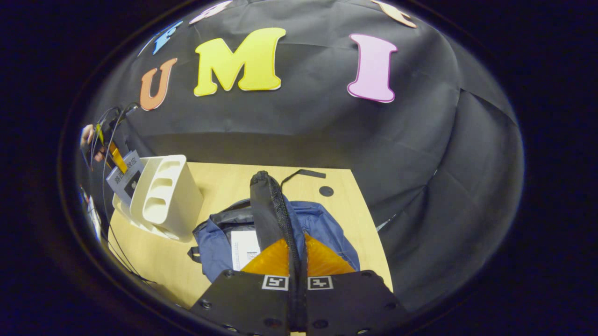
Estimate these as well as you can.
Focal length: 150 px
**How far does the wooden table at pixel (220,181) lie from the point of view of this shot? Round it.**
59 centimetres

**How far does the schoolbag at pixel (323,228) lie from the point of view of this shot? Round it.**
39 centimetres

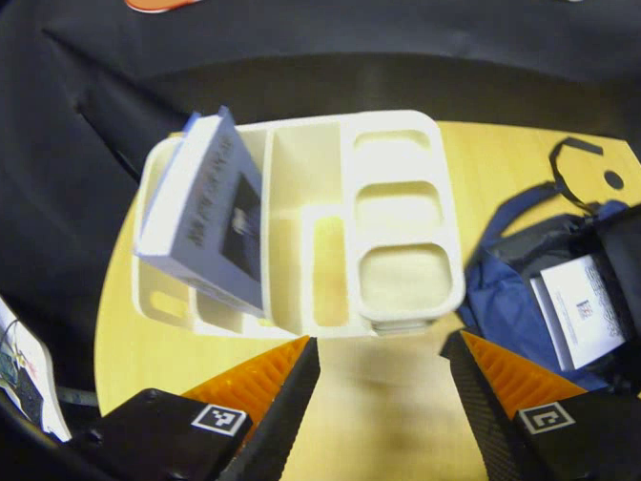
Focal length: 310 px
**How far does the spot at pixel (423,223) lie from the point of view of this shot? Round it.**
24 centimetres

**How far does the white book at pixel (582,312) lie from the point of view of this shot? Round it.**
26 centimetres

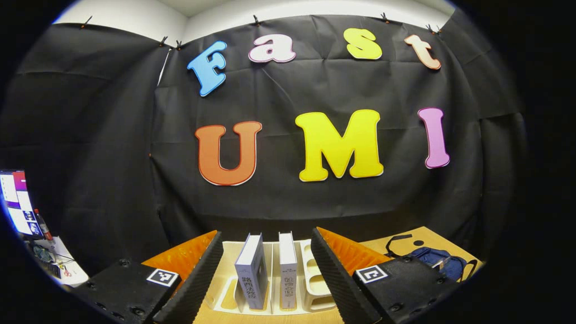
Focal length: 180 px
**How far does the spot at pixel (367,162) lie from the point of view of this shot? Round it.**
61 centimetres

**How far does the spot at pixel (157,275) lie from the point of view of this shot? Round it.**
6 centimetres

